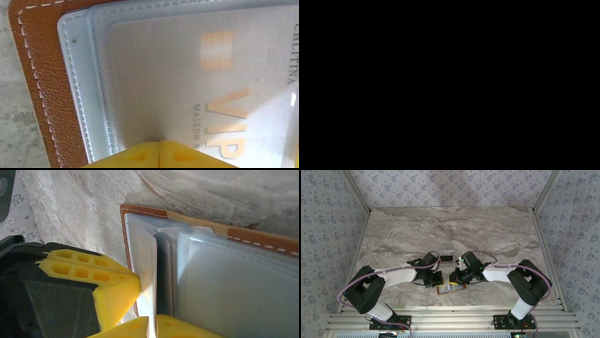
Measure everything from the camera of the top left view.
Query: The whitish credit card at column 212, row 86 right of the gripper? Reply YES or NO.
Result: YES
